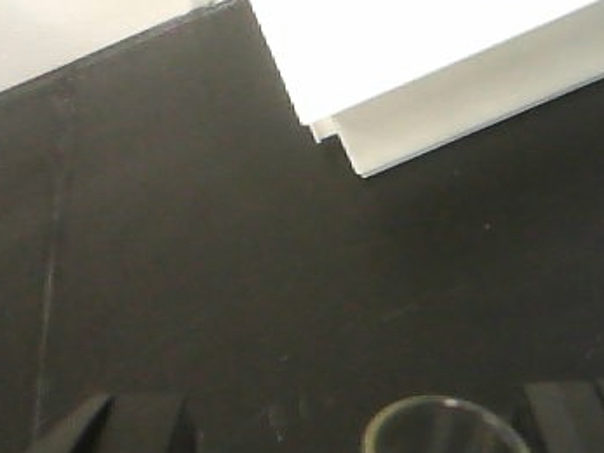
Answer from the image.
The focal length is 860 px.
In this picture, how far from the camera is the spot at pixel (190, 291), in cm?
38.1 cm
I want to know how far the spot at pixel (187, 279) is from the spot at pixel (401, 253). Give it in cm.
10.2 cm
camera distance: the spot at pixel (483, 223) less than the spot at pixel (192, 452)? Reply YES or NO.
NO
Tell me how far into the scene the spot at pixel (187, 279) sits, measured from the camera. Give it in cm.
38.8 cm
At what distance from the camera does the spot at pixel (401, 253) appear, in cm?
34.6 cm
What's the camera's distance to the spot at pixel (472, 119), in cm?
37.4 cm
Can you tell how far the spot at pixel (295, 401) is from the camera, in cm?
31.0 cm
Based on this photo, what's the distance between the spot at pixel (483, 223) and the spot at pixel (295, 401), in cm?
10.3 cm
